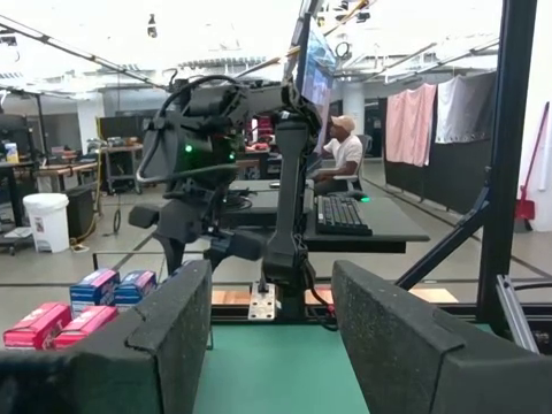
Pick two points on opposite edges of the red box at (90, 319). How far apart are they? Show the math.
Real size ≈ 7.6 cm
Endpoints: (55, 342), (111, 306)
Size in the image = √((111 - 55)² + (342 - 306)²) = 67 px
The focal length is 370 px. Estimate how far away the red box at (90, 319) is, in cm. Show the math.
Depth = focal length × real size / size in the image = 370 × 7.6 / 67 = 42.0 cm
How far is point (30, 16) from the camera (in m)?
3.848
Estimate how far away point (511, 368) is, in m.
0.045
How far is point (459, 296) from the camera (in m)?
0.790
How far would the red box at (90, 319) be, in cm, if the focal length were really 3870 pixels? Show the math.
Depth = focal length × real size / size in the image = 3870 × 7.6 / 67 = 439.0 cm
